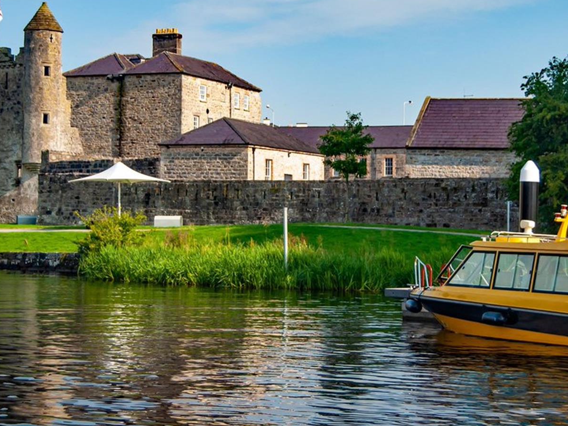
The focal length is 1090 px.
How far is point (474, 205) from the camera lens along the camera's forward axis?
4782 centimetres

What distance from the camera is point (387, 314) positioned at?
2465cm

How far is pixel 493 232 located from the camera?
67.3 ft

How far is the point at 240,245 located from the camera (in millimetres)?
34612

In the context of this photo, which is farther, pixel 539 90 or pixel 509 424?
pixel 539 90

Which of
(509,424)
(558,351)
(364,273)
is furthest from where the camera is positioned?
(364,273)

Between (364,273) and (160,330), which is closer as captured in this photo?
(160,330)

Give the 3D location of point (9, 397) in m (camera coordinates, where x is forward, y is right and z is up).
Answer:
(13.92, -3.49, -2.35)

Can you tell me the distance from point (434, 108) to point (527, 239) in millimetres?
39725

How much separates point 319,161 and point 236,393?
2063 inches

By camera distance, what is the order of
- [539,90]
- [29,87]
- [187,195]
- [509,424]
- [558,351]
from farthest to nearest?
[29,87] > [187,195] > [539,90] > [558,351] > [509,424]

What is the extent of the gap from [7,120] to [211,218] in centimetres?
2376

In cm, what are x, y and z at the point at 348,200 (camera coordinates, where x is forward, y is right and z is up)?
(4991, 297, 58)

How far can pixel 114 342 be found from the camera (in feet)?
63.8

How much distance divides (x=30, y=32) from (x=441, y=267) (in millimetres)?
44124

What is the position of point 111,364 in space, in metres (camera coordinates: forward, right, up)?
(16.88, -2.66, -2.34)

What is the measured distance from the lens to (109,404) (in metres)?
13.6

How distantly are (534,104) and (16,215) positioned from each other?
3999 centimetres

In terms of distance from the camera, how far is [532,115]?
38.5 metres

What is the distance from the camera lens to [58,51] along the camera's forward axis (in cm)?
6788

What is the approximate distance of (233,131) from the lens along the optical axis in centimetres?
5900

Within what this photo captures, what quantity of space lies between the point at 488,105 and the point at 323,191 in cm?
1429

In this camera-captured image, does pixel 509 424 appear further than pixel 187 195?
No
